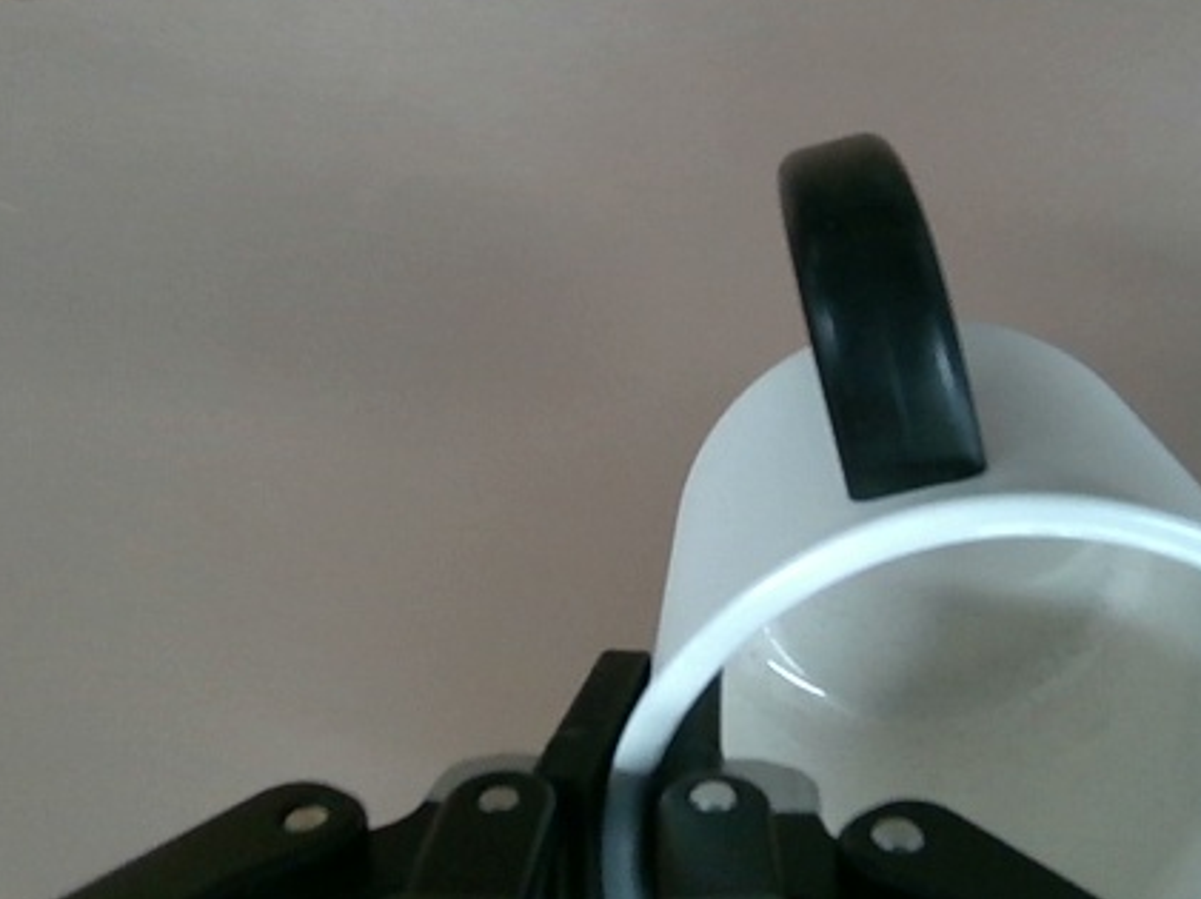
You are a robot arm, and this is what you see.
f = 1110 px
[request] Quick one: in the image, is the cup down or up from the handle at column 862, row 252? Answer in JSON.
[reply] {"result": "down"}
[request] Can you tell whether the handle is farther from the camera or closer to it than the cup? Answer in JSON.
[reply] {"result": "closer"}
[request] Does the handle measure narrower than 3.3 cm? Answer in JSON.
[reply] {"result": true}
